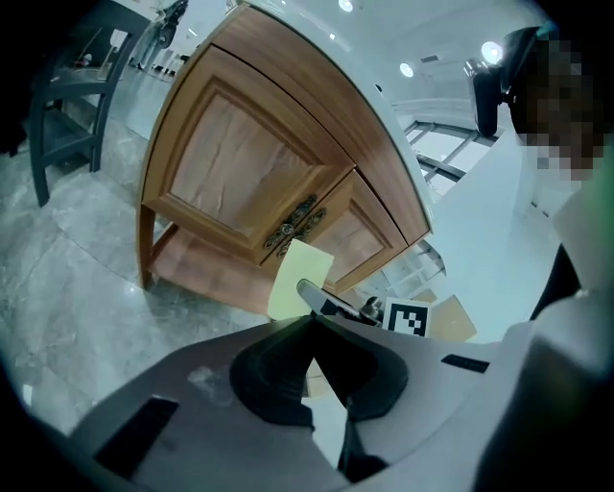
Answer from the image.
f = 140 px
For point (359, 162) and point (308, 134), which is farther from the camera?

point (359, 162)

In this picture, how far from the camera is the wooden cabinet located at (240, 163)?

approx. 18.9cm

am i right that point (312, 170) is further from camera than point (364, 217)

no

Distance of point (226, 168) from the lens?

approx. 18.9cm

